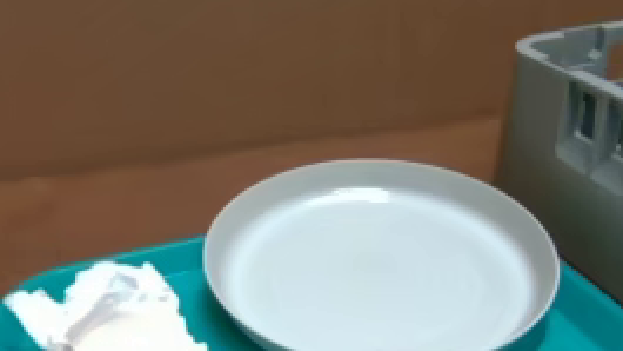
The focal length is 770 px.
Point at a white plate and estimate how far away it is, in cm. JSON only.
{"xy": [379, 265], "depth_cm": 44.8}
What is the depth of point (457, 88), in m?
0.630
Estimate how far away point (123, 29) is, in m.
0.574
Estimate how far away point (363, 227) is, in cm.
47.2
